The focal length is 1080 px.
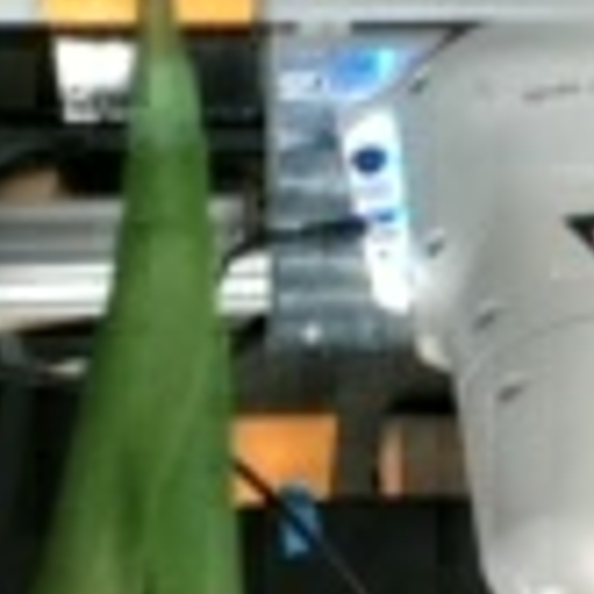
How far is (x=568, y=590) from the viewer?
0.358 metres

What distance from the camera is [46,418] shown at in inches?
82.84

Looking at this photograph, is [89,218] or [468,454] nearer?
[468,454]

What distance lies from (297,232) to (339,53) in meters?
0.087

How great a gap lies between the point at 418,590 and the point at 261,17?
891 millimetres

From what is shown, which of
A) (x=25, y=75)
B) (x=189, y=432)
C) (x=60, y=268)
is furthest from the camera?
(x=25, y=75)

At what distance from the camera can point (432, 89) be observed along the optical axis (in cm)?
46.4

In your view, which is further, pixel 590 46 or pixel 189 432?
pixel 590 46

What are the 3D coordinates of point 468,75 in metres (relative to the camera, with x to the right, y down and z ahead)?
(0.072, -0.093, 0.453)

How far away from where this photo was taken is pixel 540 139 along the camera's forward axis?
0.427m

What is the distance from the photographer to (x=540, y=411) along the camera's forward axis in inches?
14.79

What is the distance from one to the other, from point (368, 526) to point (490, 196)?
2.536 ft

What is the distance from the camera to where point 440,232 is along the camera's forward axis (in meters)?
0.442

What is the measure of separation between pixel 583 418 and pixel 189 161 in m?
0.285

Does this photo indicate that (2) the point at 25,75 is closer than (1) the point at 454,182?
No

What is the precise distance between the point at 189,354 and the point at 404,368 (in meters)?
2.107

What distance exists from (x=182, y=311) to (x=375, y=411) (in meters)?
2.184

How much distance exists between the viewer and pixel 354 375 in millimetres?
2201

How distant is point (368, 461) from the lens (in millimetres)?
2365

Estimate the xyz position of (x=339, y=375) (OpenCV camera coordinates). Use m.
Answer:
(0.087, 0.160, 2.198)

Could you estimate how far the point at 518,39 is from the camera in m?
0.450

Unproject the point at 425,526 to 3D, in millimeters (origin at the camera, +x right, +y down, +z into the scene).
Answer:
(137, 243, 1150)

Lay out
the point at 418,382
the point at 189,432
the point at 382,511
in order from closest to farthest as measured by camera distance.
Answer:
the point at 189,432, the point at 382,511, the point at 418,382
